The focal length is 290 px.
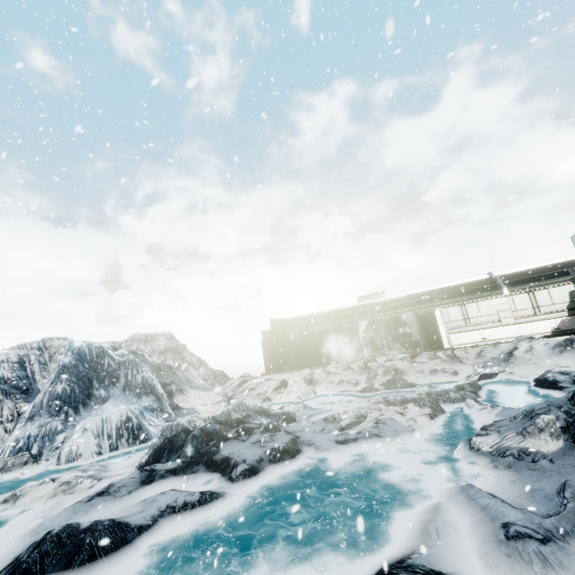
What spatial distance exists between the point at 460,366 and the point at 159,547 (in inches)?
604

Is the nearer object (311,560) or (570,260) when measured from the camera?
(311,560)

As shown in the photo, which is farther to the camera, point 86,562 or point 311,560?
point 86,562

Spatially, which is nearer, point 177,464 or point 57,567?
point 57,567

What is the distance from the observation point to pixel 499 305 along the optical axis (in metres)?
17.8

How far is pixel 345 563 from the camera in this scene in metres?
3.82

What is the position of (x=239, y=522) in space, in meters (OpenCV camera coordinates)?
(-0.88, 4.28, 5.23)

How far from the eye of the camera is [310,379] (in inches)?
678

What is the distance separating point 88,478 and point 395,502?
25.2 feet

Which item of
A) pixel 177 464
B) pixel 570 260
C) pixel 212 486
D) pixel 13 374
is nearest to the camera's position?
pixel 212 486

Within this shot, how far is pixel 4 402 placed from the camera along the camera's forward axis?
14.1 metres

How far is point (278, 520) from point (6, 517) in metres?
6.63

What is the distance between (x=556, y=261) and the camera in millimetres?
19203

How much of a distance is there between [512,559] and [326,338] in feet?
63.9

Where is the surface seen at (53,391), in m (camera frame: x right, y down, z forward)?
(-11.53, 5.11, 14.16)

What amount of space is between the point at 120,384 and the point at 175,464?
36.2 ft

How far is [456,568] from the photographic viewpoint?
322cm

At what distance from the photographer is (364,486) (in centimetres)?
573

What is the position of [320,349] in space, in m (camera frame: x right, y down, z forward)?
(2.59, 4.86, 22.70)

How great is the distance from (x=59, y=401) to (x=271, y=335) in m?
15.2

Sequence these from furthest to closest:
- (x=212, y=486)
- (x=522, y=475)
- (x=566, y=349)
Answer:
(x=566, y=349)
(x=212, y=486)
(x=522, y=475)

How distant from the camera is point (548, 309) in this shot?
16.7 metres

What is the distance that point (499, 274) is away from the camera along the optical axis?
67.4ft
